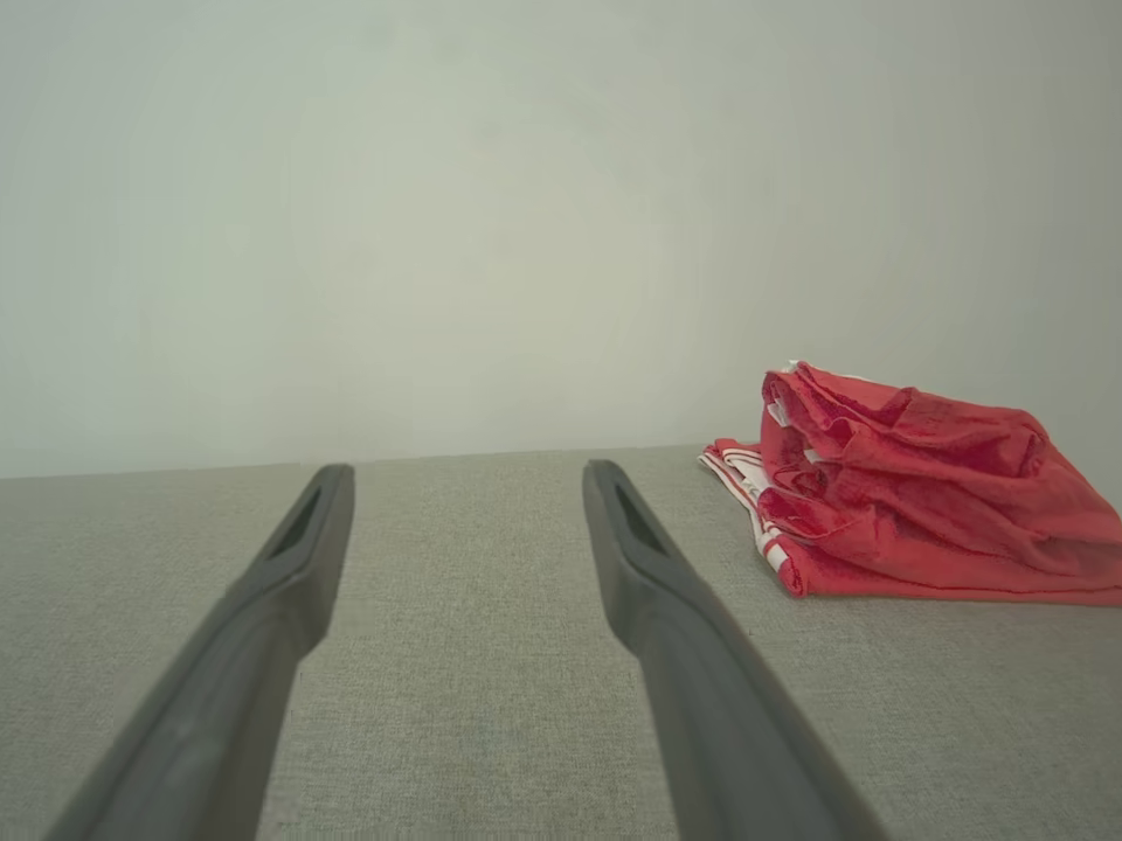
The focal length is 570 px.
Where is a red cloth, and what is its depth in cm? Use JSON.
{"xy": [921, 500], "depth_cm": 30.1}
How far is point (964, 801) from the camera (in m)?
0.203
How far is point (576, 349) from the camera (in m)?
0.628
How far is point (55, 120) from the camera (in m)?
0.566
